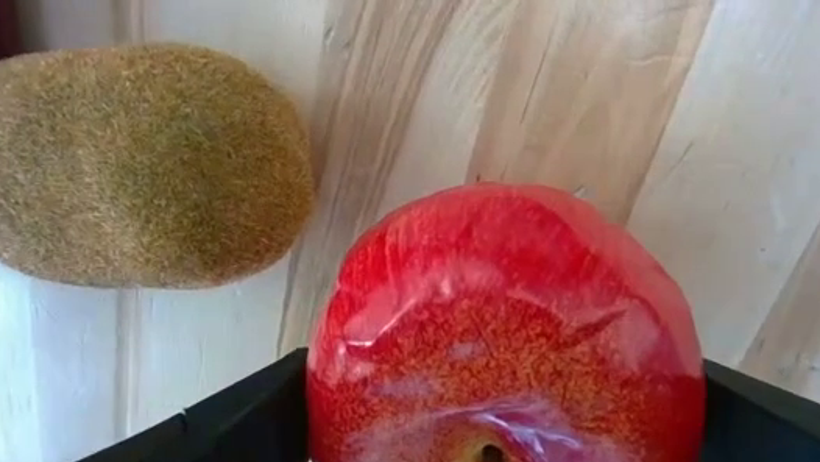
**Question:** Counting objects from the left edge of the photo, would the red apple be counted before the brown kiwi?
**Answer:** No

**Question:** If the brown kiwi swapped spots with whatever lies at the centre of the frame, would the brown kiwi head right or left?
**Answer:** Right

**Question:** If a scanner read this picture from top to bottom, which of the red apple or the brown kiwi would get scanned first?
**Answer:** The brown kiwi

